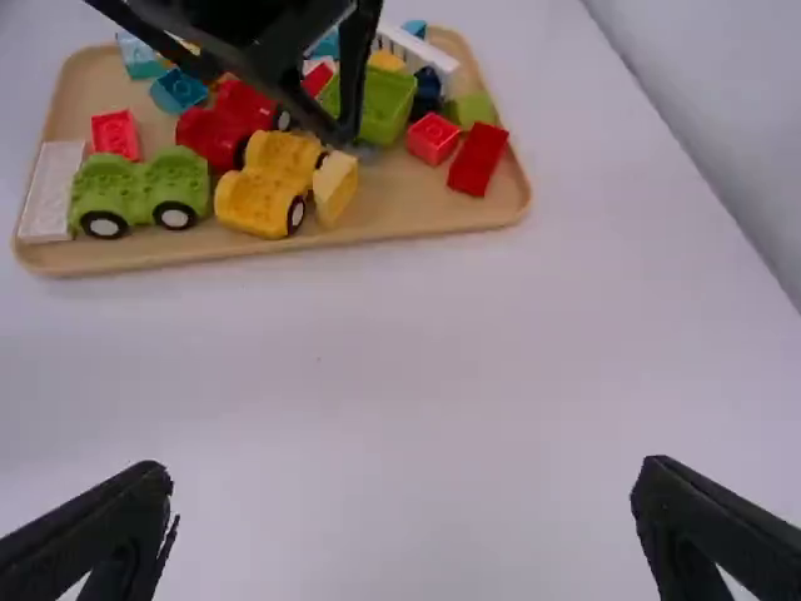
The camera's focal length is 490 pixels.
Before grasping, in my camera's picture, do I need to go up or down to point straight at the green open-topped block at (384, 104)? Up, in its own frame.
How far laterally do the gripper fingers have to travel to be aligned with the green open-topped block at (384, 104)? From here, 0.6 in to the left.
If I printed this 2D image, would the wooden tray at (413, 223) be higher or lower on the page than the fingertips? In the 2D image, the wooden tray at (413, 223) appears higher than the fingertips.
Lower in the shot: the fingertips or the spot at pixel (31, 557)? In the shot, the spot at pixel (31, 557) appears lower than the fingertips.
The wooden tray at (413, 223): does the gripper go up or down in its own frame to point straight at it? For pointing at the wooden tray at (413, 223), the required vertical shift in the end effector's frame is down.
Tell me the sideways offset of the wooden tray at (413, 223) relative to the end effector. Should be 0.3 in to the right.
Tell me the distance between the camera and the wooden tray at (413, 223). Somewhere near 14.8 in.
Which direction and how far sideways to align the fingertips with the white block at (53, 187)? Roughly 10.3 in to the left for the white block at (53, 187).
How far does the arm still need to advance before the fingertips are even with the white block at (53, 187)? 11.5 in forward.
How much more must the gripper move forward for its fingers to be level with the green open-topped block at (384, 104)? I'd say 14.1 in.
